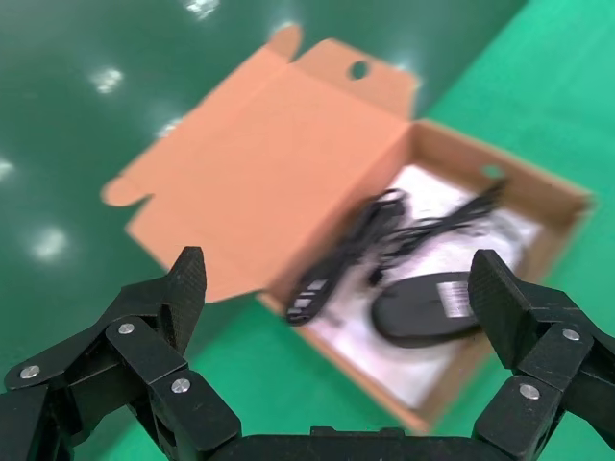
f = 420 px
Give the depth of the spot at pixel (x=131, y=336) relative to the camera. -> About 4.0 inches
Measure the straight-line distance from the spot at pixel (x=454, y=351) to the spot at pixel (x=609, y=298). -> About 5.1 inches
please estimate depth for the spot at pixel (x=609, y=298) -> About 12.9 inches
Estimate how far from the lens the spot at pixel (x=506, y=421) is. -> About 3.0 inches
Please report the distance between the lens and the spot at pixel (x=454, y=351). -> About 13.6 inches
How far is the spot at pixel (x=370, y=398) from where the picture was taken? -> About 13.8 inches
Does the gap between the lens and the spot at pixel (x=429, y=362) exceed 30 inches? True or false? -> False
